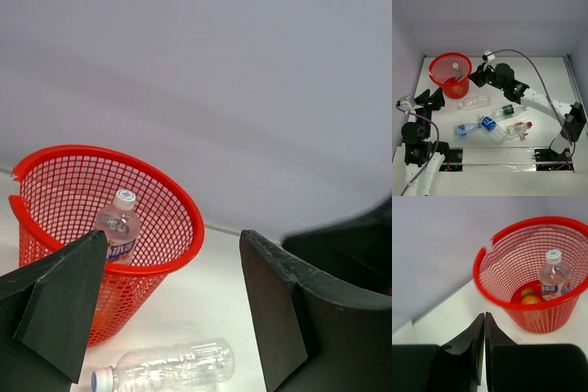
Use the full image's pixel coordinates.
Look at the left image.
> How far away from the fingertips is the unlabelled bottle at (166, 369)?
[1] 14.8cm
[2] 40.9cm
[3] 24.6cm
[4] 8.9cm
2
